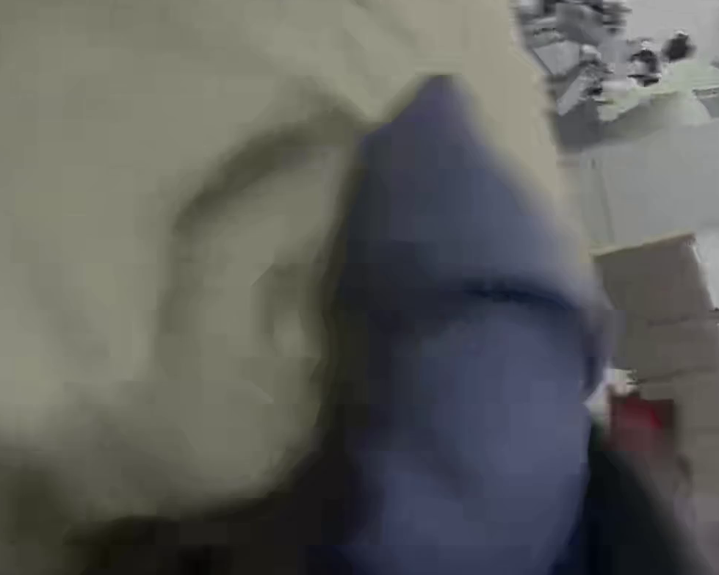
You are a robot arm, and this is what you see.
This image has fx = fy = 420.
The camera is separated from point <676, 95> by 2.70m.
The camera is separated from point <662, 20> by 3.67m.
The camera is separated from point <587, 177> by 2.92m.
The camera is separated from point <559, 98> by 2.59m.
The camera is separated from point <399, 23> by 0.16m.
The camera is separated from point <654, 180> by 2.67m.
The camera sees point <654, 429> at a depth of 0.72m.
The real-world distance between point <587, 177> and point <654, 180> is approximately 0.58m.
